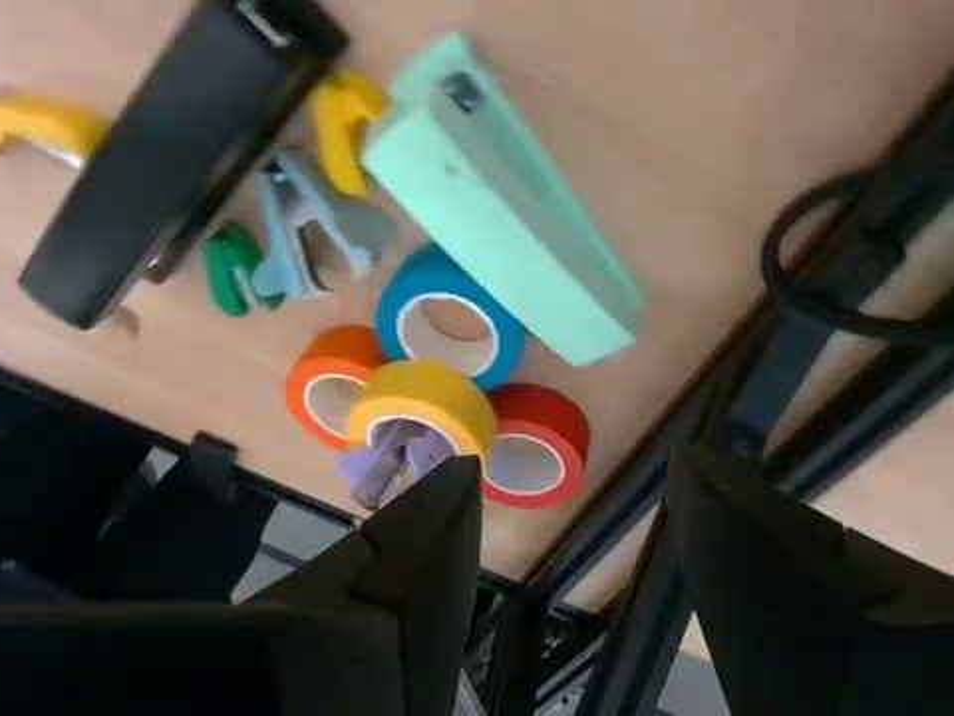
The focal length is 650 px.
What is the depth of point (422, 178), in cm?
18.6
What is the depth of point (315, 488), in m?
0.388
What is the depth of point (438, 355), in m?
0.276
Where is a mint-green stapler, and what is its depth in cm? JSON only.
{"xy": [458, 158], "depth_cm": 18.1}
